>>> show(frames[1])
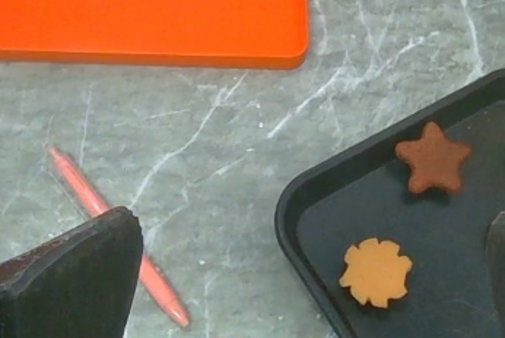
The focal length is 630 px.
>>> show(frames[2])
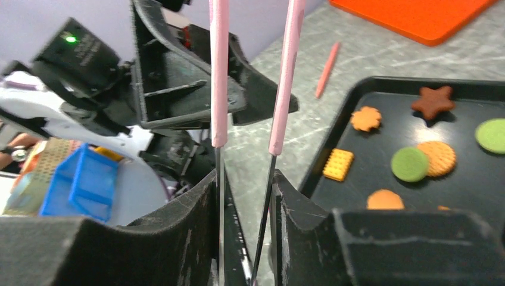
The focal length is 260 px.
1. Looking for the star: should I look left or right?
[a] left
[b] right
b
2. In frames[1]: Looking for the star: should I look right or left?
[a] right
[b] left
a
